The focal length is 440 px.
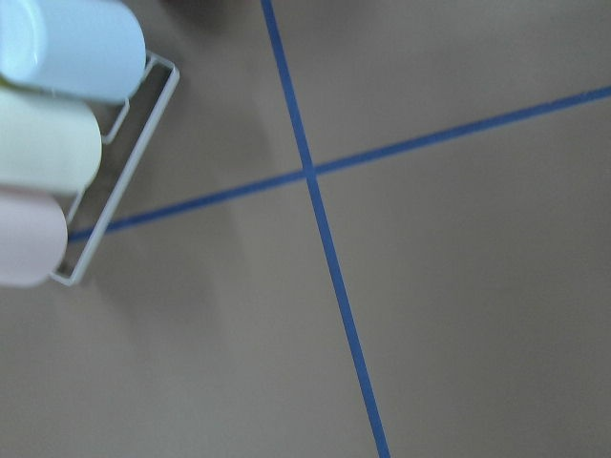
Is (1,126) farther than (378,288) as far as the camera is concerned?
No

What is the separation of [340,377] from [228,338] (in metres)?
0.111

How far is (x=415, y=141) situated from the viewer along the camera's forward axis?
42.1cm

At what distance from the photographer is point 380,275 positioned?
416 mm

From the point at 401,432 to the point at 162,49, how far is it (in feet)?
1.415

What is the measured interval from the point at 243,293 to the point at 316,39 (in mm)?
254

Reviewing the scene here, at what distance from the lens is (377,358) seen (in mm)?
413

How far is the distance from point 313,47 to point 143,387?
36.5 cm

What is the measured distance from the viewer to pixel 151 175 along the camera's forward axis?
431mm

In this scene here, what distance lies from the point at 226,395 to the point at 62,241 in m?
0.200

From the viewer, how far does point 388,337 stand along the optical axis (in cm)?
41.3

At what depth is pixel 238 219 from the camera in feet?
1.396

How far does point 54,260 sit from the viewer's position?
1.102ft

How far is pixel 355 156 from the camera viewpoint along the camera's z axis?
42.3 cm

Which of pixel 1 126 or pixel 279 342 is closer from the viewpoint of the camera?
pixel 1 126

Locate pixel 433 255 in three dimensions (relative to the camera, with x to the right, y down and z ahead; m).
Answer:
(0.119, 0.022, 0.415)

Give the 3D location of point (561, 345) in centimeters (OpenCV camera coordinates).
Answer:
(23.4, 10.5, 40.5)

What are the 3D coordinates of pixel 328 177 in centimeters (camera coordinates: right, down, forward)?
(2.2, -5.1, 42.3)

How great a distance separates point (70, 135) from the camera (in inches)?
12.69

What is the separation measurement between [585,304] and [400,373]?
18.1 centimetres

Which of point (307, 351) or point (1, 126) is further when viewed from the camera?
point (307, 351)
